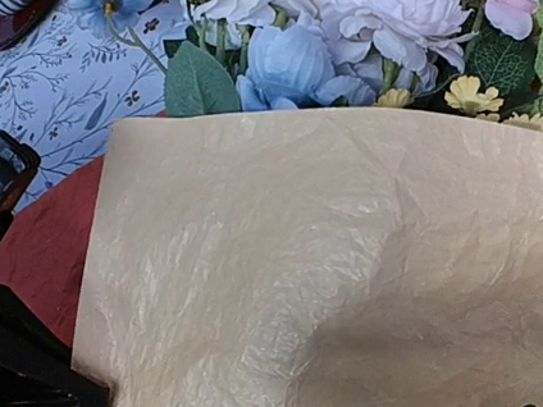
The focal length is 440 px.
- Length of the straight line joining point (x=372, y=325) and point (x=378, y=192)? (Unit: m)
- 0.046 meters.
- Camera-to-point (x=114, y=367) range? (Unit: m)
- 0.190 meters.
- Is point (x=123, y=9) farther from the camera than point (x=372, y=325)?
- Yes.
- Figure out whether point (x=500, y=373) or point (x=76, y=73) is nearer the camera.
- Point (x=500, y=373).
